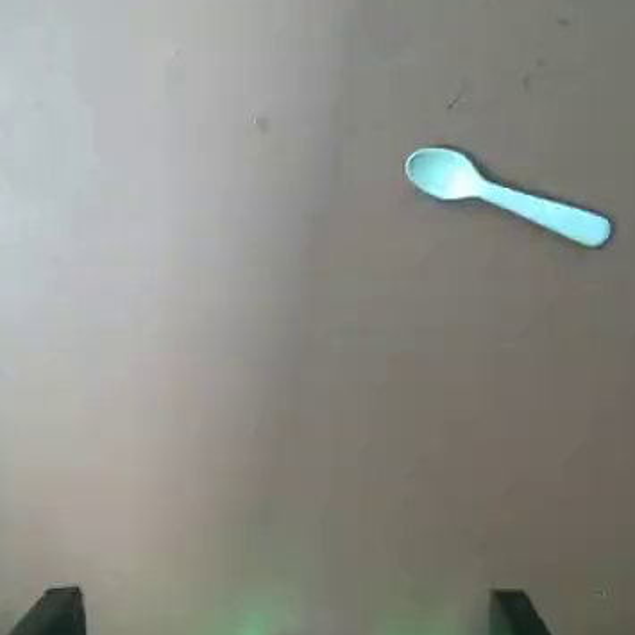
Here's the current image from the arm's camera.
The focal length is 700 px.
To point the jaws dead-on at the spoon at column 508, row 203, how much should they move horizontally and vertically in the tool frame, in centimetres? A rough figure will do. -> 14 cm right, 12 cm up
